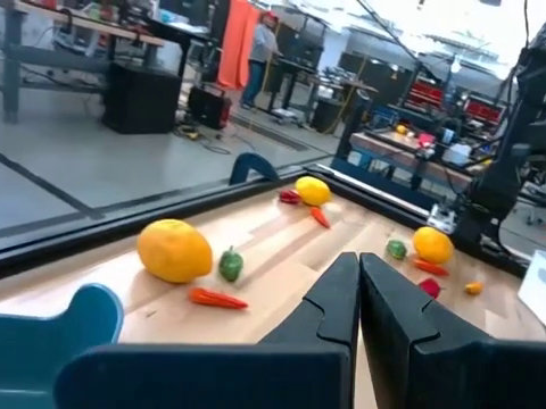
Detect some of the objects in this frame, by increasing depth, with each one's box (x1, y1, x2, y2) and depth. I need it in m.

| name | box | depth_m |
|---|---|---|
| yellow lemon | [136, 219, 213, 283] | 0.343 |
| orange carrot | [189, 287, 248, 309] | 0.346 |
| green bell pepper | [218, 247, 243, 283] | 0.397 |
| orange carrot | [414, 259, 449, 276] | 0.584 |
| green bell pepper | [387, 240, 407, 260] | 0.597 |
| red chili pepper | [279, 190, 301, 204] | 0.661 |
| yellow lemon | [295, 176, 331, 206] | 0.675 |
| blue chair | [229, 152, 279, 185] | 0.715 |
| black box | [102, 64, 182, 134] | 3.350 |
| orange cloth | [217, 0, 260, 89] | 4.020 |
| black box | [188, 86, 231, 130] | 4.371 |

